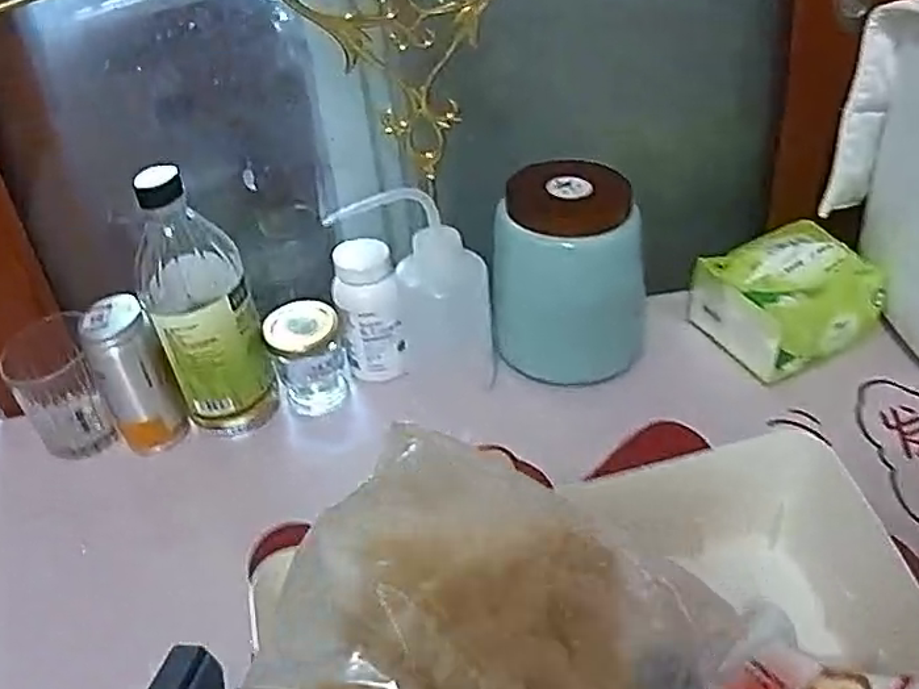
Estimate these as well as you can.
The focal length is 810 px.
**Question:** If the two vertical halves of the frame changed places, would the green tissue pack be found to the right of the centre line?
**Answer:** No.

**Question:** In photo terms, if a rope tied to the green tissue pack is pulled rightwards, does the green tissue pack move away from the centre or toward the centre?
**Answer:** Away from the centre.

